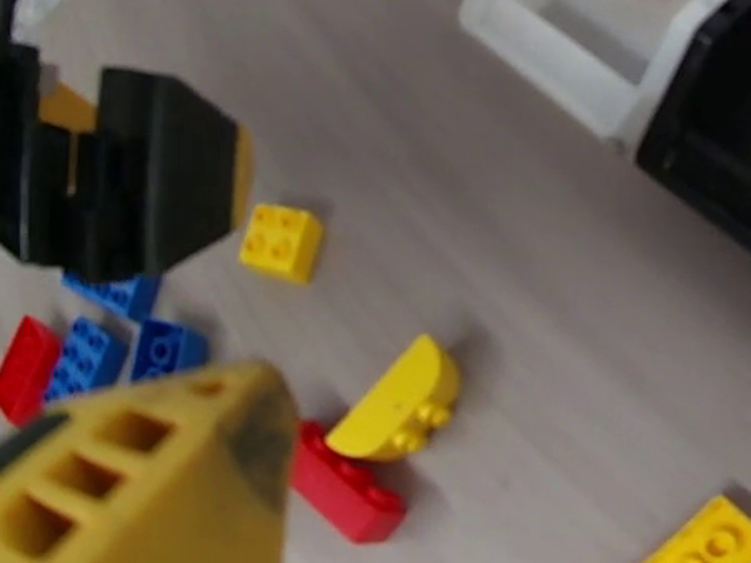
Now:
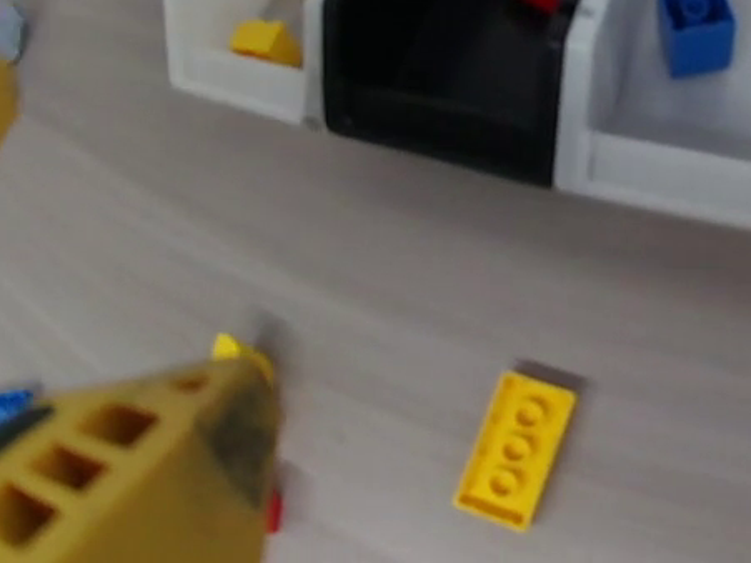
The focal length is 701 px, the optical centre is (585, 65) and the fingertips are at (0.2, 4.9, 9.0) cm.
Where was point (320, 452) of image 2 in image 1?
[474, 488]
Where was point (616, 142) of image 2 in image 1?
out of view
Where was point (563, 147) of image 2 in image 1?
out of view
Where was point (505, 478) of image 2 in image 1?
out of view
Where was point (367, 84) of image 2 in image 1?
[704, 136]
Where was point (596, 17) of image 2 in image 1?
out of view
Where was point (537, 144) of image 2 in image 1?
out of view
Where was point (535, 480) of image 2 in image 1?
out of view
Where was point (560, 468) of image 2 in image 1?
out of view
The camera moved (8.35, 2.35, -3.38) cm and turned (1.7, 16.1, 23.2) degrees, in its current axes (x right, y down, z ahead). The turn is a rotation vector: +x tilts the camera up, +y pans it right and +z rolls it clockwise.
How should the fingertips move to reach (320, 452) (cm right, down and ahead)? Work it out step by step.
In image 1: (474, 488)
Lens distortion: too large to triangulate
Depth ≈ 26.0 cm
Right of the camera ≈ -12.0 cm
Down from the camera ≈ 17.5 cm
From the fingertips = (right, down, depth) − fingertips = (-12.0, 17.5, 26.0) − (0.2, 4.9, 9.0) = (-12.2, 12.6, 17.0) cm
Would closing now pinch that exact spot? no
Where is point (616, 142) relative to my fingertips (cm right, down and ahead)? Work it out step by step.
In image 1: out of view, so can't triangulate
Depth ≈ 28.7 cm
Right of the camera = (x − centre x) × depth ÷ focal length = (616 − 585) × 28.7 ÷ 701 = 1.3 cm
Down from the camera = (y − centre y) × depth ÷ focal length = (142 − 65) × 28.7 ÷ 701 = 3.2 cm
From the fingertips = (right, down, depth) − fingertips = (1.3, 3.2, 28.7) − (0.2, 4.9, 9.0) = (1.1, -1.7, 19.7) cm
Would closing now pinch that exact spot? no
